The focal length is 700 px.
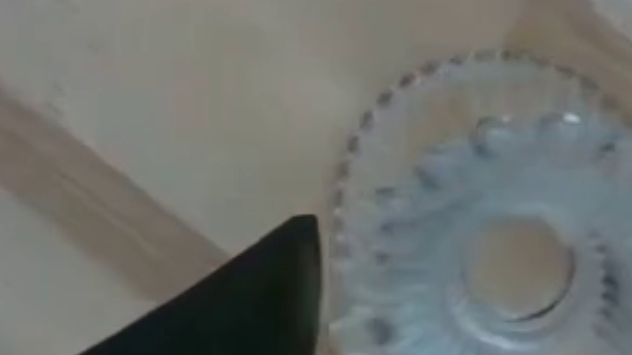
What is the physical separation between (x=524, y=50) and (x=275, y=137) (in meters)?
0.061

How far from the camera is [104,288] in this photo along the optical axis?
18.2 centimetres

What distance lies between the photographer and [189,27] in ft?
0.563

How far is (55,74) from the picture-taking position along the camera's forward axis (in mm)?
180

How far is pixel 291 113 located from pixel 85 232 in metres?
0.058

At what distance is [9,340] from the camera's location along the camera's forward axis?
0.618ft

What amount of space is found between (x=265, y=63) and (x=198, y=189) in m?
0.034

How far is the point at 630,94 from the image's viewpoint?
0.488 feet

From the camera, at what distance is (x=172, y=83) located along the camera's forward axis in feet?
0.570

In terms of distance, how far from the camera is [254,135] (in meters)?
0.170

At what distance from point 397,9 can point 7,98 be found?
0.320 feet

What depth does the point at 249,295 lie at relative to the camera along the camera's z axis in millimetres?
81

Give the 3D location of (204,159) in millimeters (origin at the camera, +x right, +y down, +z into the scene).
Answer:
(-26, -5, 174)

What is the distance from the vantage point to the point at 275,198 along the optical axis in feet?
0.559

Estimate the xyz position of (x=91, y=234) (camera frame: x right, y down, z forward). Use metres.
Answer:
(-0.053, 0.013, 0.182)

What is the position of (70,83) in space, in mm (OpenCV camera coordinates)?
(-58, -23, 179)
